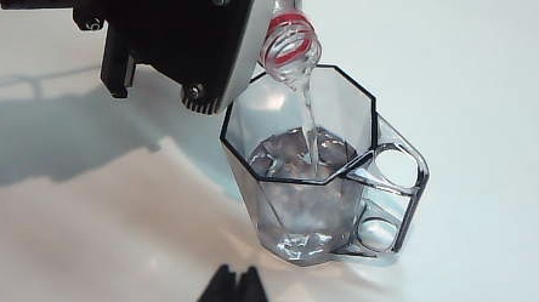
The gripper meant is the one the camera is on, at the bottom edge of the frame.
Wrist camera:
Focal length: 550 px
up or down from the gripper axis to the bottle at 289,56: Down.
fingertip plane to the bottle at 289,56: 6.3in.
